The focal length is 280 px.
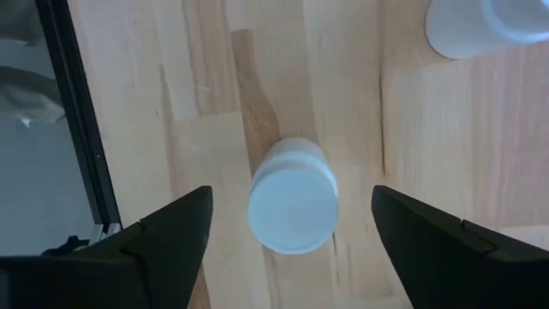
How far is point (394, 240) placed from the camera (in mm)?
91

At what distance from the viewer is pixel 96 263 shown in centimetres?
4.8

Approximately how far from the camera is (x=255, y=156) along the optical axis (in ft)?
0.573

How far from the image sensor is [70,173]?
0.885 metres

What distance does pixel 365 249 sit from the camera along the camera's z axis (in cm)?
18.0

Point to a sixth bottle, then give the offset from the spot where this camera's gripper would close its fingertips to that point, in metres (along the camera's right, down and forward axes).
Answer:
[292, 207], offset (-0.003, 0.000, -0.008)

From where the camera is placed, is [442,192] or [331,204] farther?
[442,192]

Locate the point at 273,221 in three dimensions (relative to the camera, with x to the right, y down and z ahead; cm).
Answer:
(0.0, 2.4, 10.3)

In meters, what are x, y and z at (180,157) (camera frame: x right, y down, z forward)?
(-0.059, 0.002, 0.179)

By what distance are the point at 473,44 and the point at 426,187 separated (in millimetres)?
82

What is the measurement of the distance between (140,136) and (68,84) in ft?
0.182

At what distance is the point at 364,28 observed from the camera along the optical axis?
155 millimetres

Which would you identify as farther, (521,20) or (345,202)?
(345,202)

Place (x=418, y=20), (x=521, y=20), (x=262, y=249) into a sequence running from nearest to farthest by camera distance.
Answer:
1. (x=521, y=20)
2. (x=418, y=20)
3. (x=262, y=249)

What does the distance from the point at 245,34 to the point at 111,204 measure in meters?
0.143

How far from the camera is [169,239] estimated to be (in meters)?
0.073

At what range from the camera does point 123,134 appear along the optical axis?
180 mm

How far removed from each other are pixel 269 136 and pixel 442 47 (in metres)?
0.105
